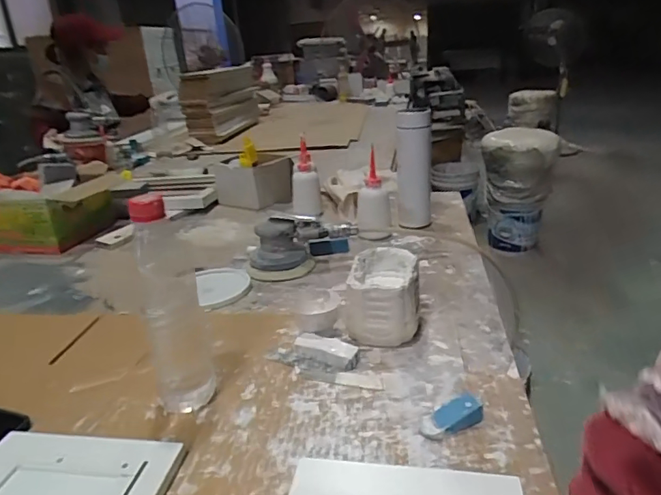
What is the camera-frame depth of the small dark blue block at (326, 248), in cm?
88.0
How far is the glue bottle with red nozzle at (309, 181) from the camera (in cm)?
107.2
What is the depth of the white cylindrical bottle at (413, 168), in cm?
93.4
